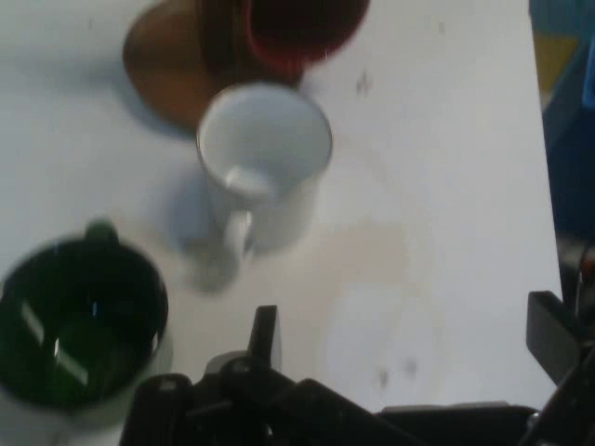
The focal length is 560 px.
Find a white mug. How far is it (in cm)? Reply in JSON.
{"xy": [263, 138], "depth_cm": 39.3}
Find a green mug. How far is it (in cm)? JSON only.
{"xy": [84, 304], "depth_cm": 35.3}
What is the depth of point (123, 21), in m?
0.494
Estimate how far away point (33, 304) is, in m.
0.324
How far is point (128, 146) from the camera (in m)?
0.431
